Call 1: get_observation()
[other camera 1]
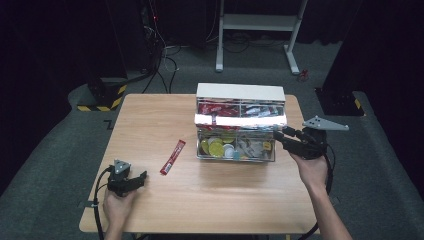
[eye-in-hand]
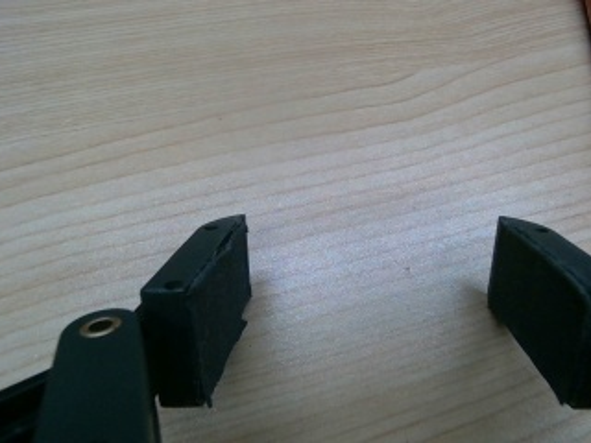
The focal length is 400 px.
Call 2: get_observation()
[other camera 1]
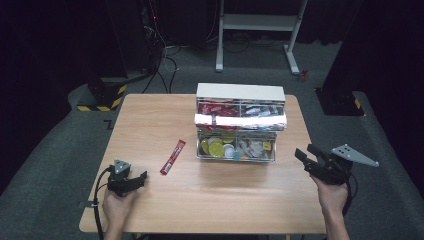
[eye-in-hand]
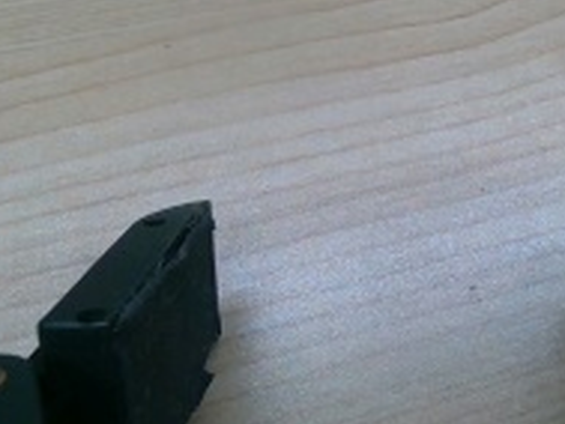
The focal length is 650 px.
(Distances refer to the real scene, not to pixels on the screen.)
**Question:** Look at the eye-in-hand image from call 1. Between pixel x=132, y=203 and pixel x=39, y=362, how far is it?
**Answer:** 47 millimeters.

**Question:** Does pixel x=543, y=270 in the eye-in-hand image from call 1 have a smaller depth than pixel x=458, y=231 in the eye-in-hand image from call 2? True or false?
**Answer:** True.

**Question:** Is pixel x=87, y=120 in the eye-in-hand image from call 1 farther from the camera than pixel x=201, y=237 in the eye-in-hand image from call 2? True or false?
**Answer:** True.

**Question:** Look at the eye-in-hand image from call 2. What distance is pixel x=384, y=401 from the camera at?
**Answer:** 98 millimeters.

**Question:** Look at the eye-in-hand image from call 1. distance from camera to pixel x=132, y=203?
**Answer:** 124 millimeters.

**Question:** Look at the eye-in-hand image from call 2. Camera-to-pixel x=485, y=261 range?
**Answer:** 108 millimeters.

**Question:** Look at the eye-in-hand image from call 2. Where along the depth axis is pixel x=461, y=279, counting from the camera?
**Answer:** 107 millimeters.

